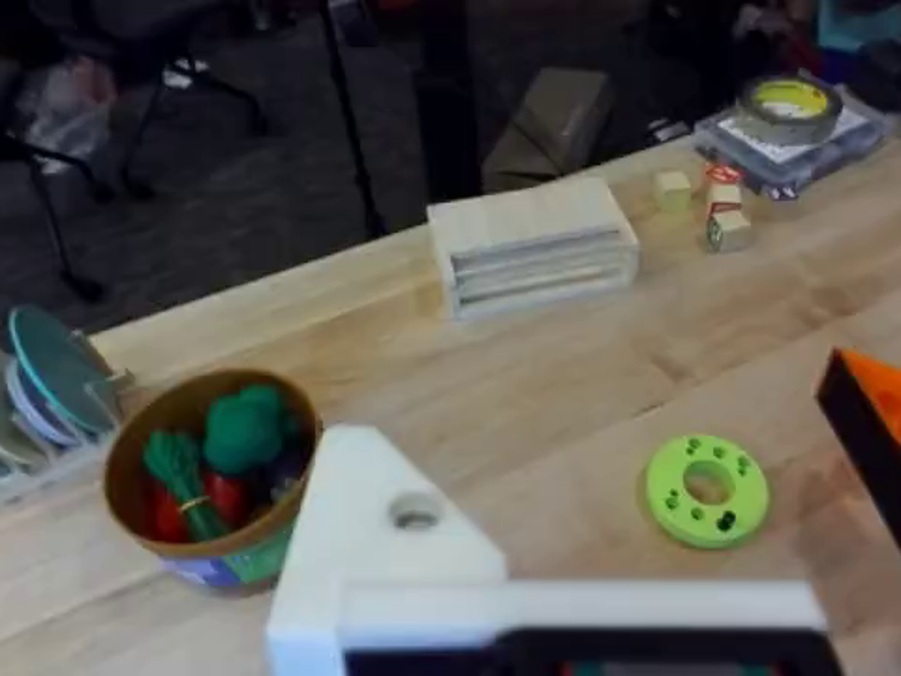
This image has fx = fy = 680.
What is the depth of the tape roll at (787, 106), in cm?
73.3
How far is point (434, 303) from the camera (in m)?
0.669
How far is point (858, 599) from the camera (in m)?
0.471
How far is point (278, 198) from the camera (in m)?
2.229
